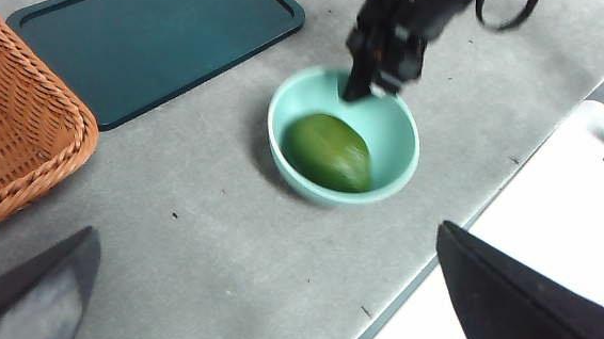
Along the horizontal axis, is the end effector right of the teal bowl at (382,119)?
A: Yes B: No
B

The teal bowl at (382,119) is the destination. Which way should the dark tray at (132,39) be pushed: left or right?
A: left B: right
B

So in this frame, is the gripper off to the left or the right of the wicker basket at (8,131)?
A: left B: right
B

Direction in the image for moving the wicker basket at (8,131) to the dark tray at (132,39)? Choose up or down.
A: up B: down
A

Up or down: where is the teal bowl at (382,119) in the image relative to the dark tray at (132,39)?
A: up B: down
B

